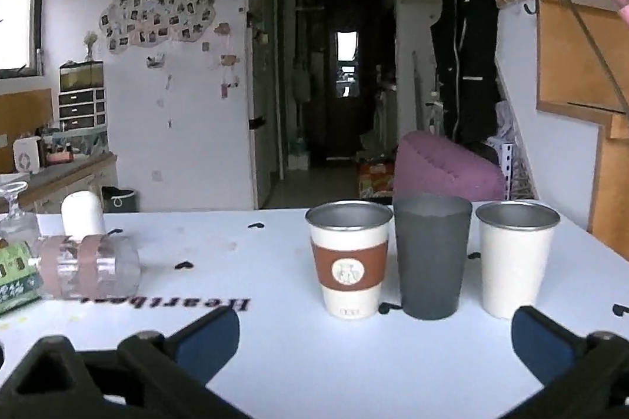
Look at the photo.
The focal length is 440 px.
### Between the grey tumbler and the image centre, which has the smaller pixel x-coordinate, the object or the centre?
the centre

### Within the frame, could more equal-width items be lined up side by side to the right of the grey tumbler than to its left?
no

